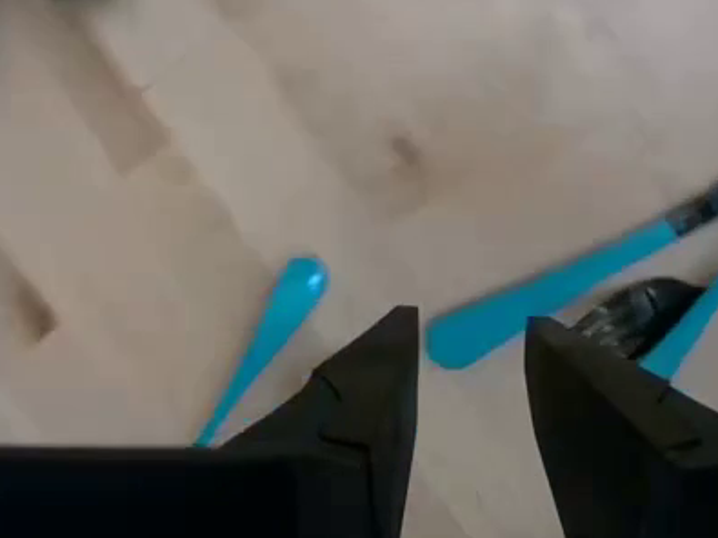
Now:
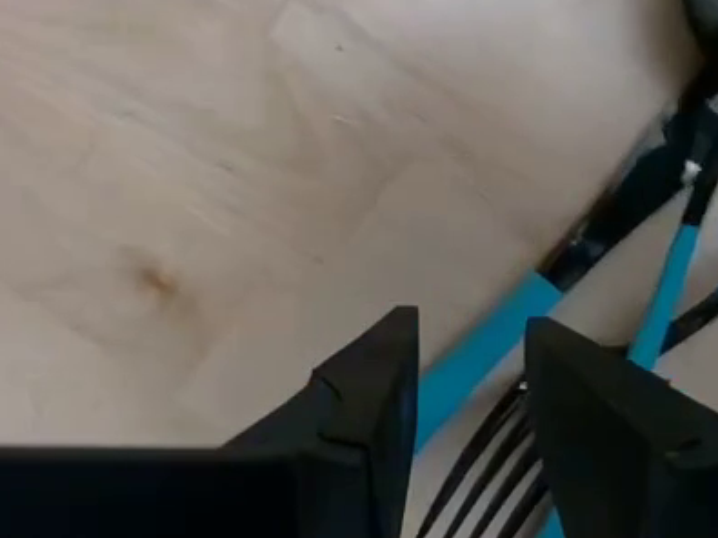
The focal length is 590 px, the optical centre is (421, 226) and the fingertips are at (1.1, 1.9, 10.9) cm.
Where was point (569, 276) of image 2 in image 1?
[682, 228]
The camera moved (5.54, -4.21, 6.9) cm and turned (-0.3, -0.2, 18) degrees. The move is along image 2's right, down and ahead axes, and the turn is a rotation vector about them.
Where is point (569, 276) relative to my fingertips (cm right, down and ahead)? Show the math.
Same point in image 1: (682, 228)
Lens distortion: small
With the camera's turn undone = (682, 228) rotated by (0.3, 0.2, -18) degrees = (672, 144)
Parallax in y = 144 - 276 = -132 px
Pixels from centre = 144 - 226 = -82 px
Depth = (focal length × move down - pixels from centre × move ahead) / parallax = (590 × (-4.21) - (-82) × 6.9) / (-132) = (-2483.9 - (-565.8)) / (-132) = -1918.1 / (-132) = 14.5 cm
Right of the camera = (x - centre x) × depth / focal length = (569 - 421) × 14.5 / 590 = 3.6 cm
Down from the camera = (y - centre y) × depth / focal length = (276 - 226) × 14.5 / 590 = 1.2 cm
From the fingertips = (right, down, depth) - fingertips = (3.6, 1.2, 14.5) - (1.1, 1.9, 10.9) = (2.5, -0.7, 3.6) cm
If I closed now, would that point be between the fingertips? no
